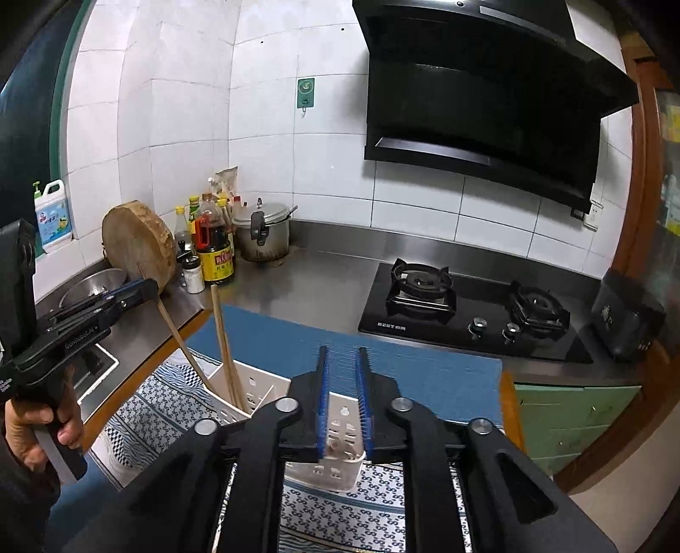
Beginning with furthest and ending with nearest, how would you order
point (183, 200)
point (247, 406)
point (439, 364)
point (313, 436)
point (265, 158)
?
1. point (265, 158)
2. point (183, 200)
3. point (439, 364)
4. point (247, 406)
5. point (313, 436)

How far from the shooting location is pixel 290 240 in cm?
107.8

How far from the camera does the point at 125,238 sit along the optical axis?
1.975 ft

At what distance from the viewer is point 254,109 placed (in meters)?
0.86

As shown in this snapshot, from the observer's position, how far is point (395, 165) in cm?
85.0

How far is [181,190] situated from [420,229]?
90.7 cm

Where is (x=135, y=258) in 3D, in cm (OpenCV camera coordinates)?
(-62.9, -9.5, 62.8)

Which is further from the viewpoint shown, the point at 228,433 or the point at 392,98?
the point at 392,98

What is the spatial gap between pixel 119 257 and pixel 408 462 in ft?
3.21

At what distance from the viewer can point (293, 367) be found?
48.4 cm

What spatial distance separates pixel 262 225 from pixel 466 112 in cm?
76.1

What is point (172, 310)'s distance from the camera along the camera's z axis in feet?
2.13

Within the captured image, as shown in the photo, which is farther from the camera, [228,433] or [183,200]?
[183,200]

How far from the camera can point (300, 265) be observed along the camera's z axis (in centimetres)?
93.5

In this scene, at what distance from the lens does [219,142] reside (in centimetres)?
90.0

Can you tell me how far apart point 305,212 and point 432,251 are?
0.53 metres

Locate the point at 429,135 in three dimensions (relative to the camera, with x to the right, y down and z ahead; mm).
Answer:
(295, -504, 711)

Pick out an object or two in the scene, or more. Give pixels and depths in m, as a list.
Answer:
- range hood (489, 106): 0.582 m
- round wooden board (138, 243): 0.593 m
- blue mat (404, 362): 0.487 m
- patterned cloth (340, 511): 0.252 m
- pressure cooker (264, 234): 0.791 m
- black gas stove (459, 311): 0.723 m
